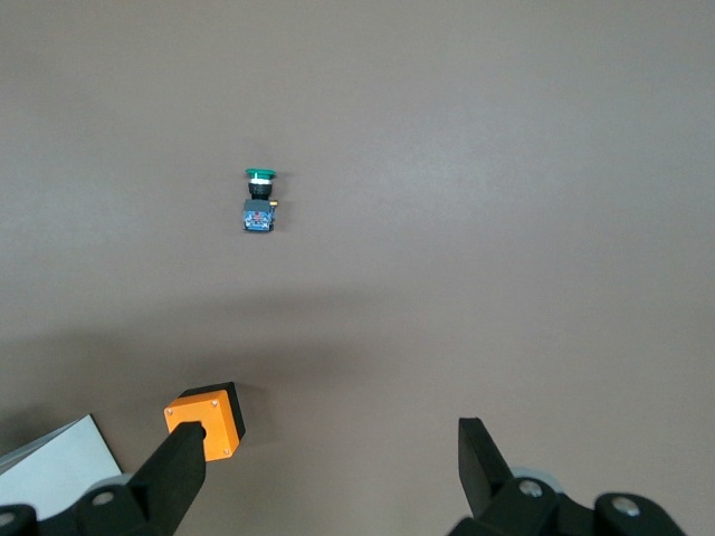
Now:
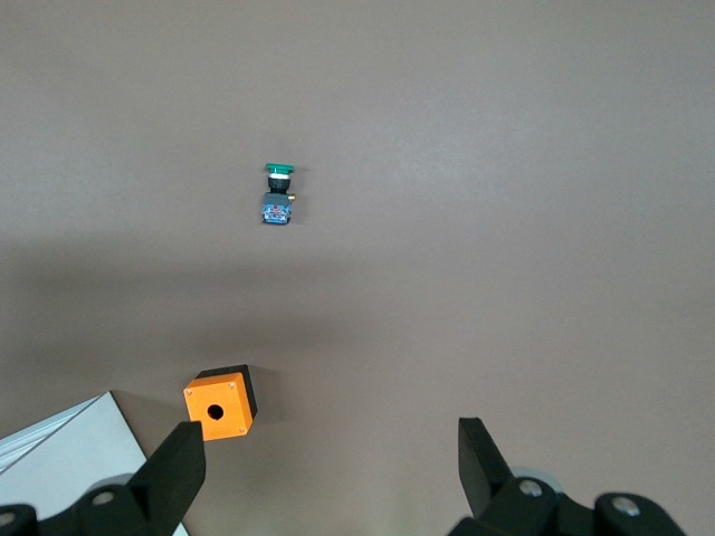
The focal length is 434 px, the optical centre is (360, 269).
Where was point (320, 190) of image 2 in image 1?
[303, 195]
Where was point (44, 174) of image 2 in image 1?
[20, 189]
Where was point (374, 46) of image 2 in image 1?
[355, 45]
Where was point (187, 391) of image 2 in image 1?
[167, 411]
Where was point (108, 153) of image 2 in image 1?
[86, 165]
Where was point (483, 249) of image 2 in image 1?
[477, 251]
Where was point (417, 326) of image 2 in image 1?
[411, 336]
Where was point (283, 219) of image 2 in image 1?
[265, 226]
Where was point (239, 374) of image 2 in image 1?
[224, 392]
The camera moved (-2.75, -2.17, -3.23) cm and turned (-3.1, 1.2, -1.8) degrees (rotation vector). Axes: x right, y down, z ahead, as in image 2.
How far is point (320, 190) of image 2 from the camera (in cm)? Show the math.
Match in image 1: (303, 195)
Lens distortion: small
Corrected for the turn = (303, 195) rotated by (3.1, -1.2, 1.8) degrees = (296, 168)
Shift in x = 296 - 320 = -24 px
Pixels from centre = 296 - 360 = -64 px
Depth = (focal length * move right - pixels from centre * move ahead) / shift = (434 * (-2.75) - (-64) * (-3.23)) / (-24) = (-1193.5 - 206.72) / (-24) = -1400.22 / (-24) = 58.3 cm
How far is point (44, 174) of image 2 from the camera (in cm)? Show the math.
Match in image 1: (20, 189)
Lens distortion: small
Corrected for the turn = (20, 189) rotated by (3.1, -1.2, 1.8) degrees = (4, 152)
Shift in x = 4 - 44 = -40 px
Pixels from centre = 4 - 360 = -356 px
Depth = (focal length * move right - pixels from centre * move ahead) / shift = (434 * (-2.75) - (-356) * (-3.23)) / (-40) = (-1193.5 - 1149.88) / (-40) = -2343.38 / (-40) = 58.6 cm
